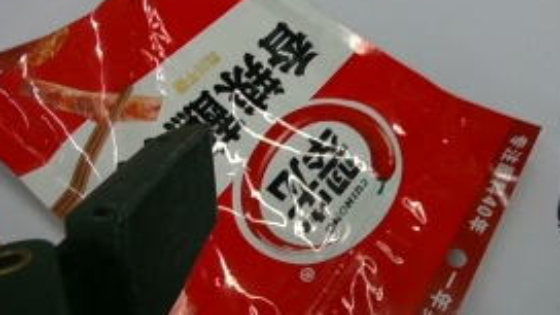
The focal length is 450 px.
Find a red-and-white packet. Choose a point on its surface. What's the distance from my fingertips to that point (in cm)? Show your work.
Where the fingertips would meet: pixel (384, 143), depth ~ 11.2 cm
Red-and-white packet: pixel (369, 165), depth ~ 20.2 cm
Forward = object depth - fingertip depth = 20.2 - 11.2 = 9.0 cm
Right of the fingertips ~ 0.0 cm
Down from the fingertips ~ 1.5 cm
Straight-line distance = sqrt(forward**2 + right**2 + down**2) = sqrt(9.0**2 + 0.0**2 + 1.5**2) = 9.1 cm
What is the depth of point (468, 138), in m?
0.21
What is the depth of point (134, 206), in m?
0.07
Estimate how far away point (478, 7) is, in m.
0.27
